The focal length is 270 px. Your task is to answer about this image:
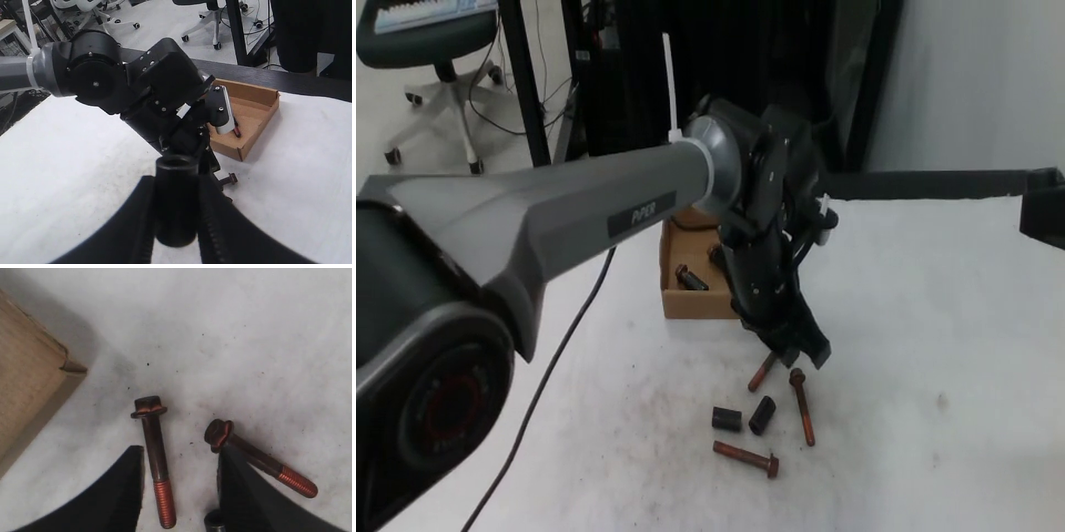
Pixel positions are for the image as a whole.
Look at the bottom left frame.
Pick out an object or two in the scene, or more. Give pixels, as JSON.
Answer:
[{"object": "cardboard box", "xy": [33, 400]}]

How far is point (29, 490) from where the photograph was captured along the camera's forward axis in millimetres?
157

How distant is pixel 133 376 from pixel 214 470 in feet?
0.246

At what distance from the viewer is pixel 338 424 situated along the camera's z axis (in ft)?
0.559

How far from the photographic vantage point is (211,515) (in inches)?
6.30

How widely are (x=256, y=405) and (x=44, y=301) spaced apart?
0.140 metres

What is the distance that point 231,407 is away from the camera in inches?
6.52

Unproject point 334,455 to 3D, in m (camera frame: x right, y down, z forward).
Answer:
(0.098, 0.042, 0.171)

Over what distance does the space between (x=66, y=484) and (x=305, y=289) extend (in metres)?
0.185

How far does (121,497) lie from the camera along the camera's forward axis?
0.076 meters

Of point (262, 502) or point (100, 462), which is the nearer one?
point (262, 502)

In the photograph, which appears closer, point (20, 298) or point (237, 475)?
point (237, 475)

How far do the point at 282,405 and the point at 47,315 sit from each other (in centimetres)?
14.9

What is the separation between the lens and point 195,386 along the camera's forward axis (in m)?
0.164

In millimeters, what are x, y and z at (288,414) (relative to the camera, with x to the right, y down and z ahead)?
(69, 16, 168)

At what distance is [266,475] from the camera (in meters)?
0.168

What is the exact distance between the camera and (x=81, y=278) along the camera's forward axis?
0.523ft

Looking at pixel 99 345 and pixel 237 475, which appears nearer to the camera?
pixel 237 475
